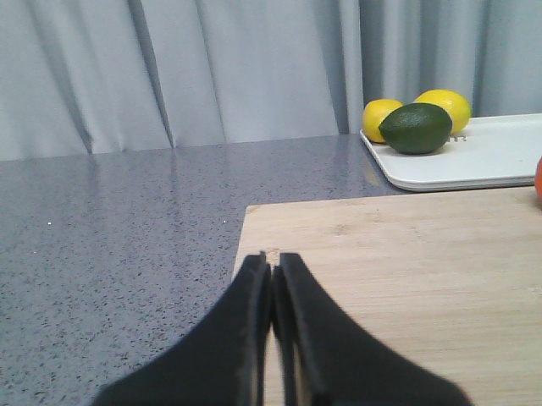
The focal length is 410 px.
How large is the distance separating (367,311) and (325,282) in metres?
0.036

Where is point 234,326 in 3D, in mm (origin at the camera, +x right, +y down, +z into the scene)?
(-7, 26, 76)

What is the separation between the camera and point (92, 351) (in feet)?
0.800

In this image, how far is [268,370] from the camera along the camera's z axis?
7.65 inches

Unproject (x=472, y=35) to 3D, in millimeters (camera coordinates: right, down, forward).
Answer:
(309, -231, 647)

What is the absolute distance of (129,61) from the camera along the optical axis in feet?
2.098

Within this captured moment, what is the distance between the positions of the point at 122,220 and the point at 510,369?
0.355 meters

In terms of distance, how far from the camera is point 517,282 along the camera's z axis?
245mm

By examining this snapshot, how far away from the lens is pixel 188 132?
0.685 m

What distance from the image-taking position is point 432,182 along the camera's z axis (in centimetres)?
41.4

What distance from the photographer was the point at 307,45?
0.641 meters

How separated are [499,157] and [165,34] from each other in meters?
0.488

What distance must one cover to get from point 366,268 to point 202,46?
480mm

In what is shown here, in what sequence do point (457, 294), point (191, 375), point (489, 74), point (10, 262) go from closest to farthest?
point (191, 375) → point (457, 294) → point (10, 262) → point (489, 74)

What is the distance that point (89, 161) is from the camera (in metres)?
0.660

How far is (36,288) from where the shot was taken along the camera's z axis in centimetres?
31.6

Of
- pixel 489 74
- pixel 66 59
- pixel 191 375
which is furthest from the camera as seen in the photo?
pixel 489 74

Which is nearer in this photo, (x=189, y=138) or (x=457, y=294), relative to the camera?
(x=457, y=294)

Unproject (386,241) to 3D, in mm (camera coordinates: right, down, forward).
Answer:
(84, 42, 303)

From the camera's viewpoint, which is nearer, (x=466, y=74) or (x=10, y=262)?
(x=10, y=262)

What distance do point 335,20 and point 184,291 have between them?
49.7 centimetres

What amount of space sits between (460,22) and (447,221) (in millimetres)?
438

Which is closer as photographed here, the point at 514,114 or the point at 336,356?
the point at 336,356
